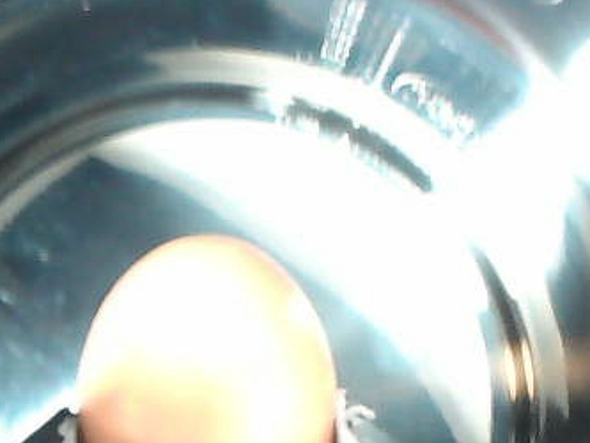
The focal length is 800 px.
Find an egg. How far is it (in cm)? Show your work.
Position in the image: (206, 373)
Opposite edges: (78, 419), (332, 419)
Apparent size = 332 - 78 = 254 px
True size: about 4.0 cm
Depth = focal length * true size / apparent size = 800 * 4.0 / 254 = 12.6 cm
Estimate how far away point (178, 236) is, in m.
0.17
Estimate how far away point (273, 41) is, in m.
0.16
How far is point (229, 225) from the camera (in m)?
0.17
